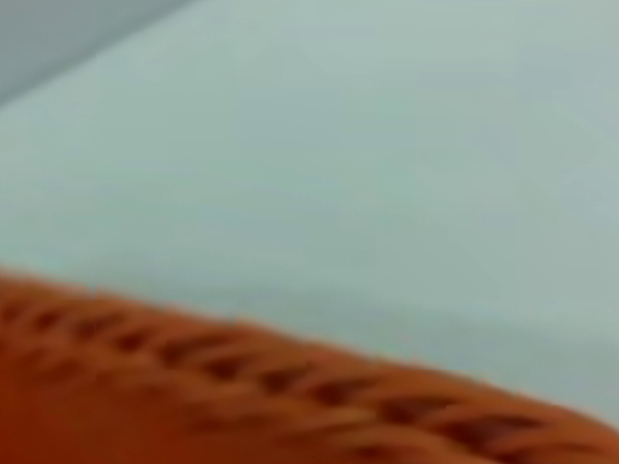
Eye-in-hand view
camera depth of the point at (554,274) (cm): 36
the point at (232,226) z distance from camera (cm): 42
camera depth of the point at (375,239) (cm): 39
